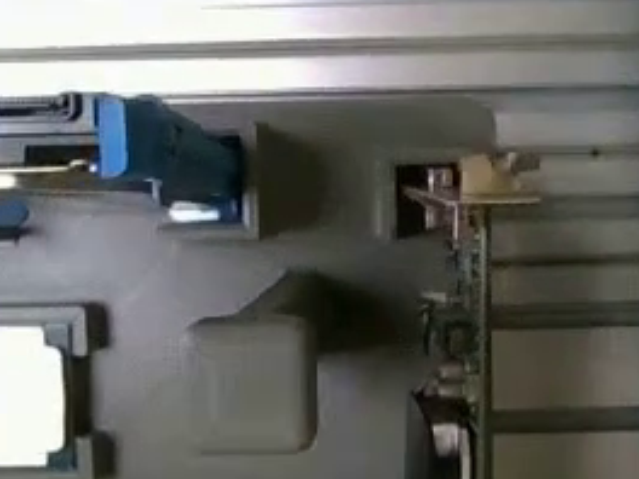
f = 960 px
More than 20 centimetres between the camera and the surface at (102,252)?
Yes.

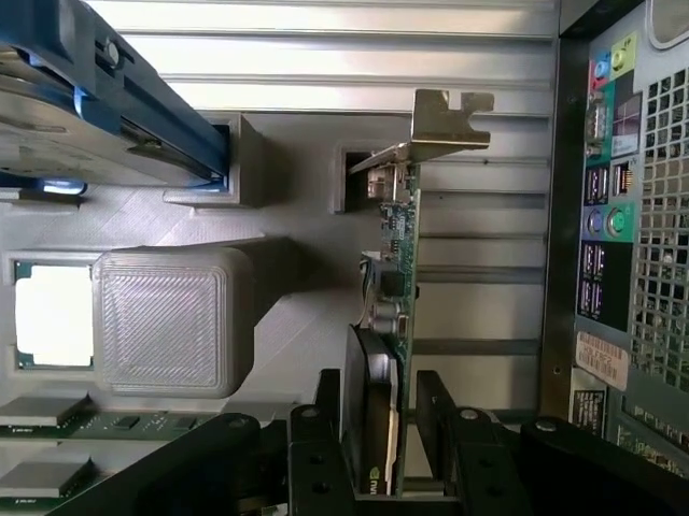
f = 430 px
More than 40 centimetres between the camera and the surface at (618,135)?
No.

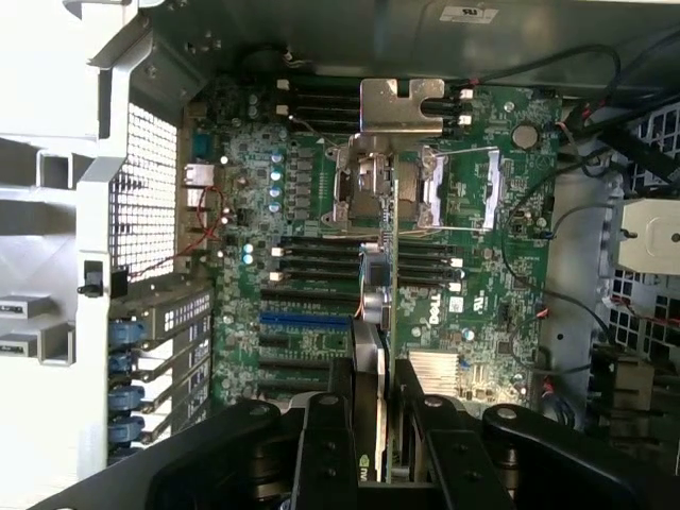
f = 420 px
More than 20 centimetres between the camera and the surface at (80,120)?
Yes.

